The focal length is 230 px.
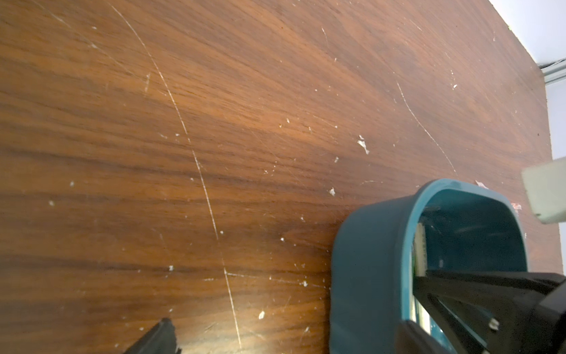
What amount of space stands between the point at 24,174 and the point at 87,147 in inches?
0.91

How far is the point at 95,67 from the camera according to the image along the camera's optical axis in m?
0.112

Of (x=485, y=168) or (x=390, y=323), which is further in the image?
(x=485, y=168)

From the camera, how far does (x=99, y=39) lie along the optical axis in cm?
11.5

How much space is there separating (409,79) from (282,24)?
0.159 meters

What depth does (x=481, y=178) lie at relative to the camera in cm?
31.8

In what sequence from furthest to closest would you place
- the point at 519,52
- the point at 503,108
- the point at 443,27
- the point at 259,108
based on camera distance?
the point at 519,52, the point at 503,108, the point at 443,27, the point at 259,108

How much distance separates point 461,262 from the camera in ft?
0.672

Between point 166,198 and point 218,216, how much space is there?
0.093ft

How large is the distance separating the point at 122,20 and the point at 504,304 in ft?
0.842

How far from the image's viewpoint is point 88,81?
110 mm

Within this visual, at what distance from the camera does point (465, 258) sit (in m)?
0.203

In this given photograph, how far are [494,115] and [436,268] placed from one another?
0.303 metres

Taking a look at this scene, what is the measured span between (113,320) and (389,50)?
0.294 m

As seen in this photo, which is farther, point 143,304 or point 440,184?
point 440,184

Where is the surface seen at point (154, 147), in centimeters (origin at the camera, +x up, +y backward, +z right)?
(1.4, -11.9, -6.6)

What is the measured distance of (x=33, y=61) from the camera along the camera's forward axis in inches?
4.01

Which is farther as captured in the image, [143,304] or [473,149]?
[473,149]

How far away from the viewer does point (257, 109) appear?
0.153m

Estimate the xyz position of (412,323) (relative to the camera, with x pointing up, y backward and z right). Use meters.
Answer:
(-0.054, -0.087, 0.051)

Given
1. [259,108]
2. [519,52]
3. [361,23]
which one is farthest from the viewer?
[519,52]

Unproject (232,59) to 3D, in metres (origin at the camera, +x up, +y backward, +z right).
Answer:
(0.068, -0.149, -0.032)

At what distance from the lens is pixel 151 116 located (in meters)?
0.121
